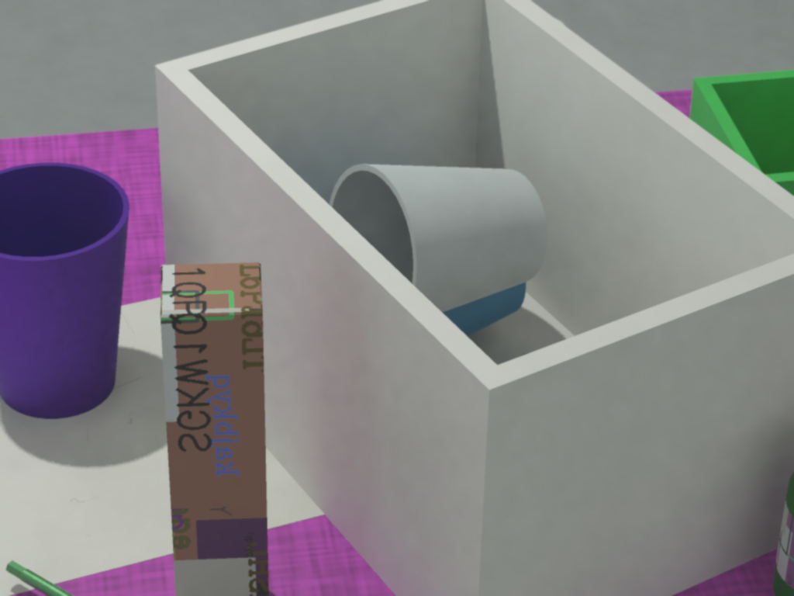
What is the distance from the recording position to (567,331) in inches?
48.64

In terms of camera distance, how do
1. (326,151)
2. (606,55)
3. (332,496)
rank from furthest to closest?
(606,55), (326,151), (332,496)

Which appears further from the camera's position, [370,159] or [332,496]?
[370,159]

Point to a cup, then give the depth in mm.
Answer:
(60, 291), 1113 mm

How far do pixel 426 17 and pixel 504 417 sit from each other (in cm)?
32.2

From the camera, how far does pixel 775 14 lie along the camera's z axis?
313.4 cm

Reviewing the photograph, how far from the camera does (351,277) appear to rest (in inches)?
39.63

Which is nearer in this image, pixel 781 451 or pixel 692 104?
pixel 781 451

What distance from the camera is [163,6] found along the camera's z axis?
10.240 ft

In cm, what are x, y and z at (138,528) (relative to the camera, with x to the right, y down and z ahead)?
(-12.6, 11.2, 110.6)

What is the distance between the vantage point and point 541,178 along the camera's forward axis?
121.2 cm

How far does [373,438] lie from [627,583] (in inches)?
5.37

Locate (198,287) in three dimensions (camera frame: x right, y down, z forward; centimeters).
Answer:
(-8.3, -0.4, 94.5)

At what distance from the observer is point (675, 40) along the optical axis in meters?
3.070

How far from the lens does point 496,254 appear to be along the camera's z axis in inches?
43.33

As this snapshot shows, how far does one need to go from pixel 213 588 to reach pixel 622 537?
0.186 m

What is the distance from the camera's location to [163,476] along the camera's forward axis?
44.79 inches

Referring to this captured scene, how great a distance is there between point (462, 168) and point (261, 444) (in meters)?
0.213
